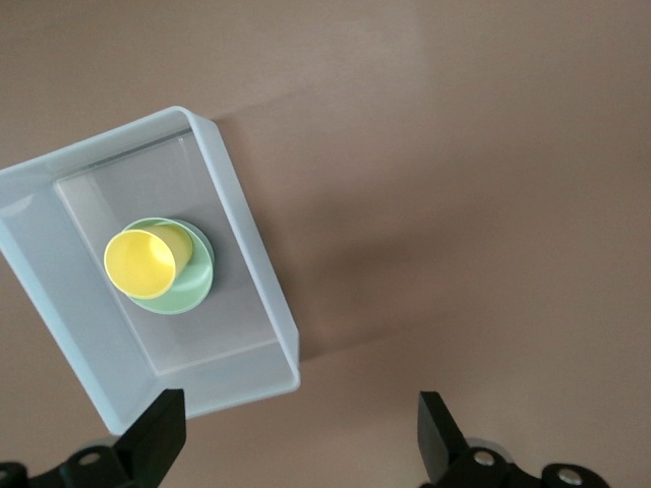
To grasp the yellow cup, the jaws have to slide left.
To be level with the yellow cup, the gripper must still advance 278mm.
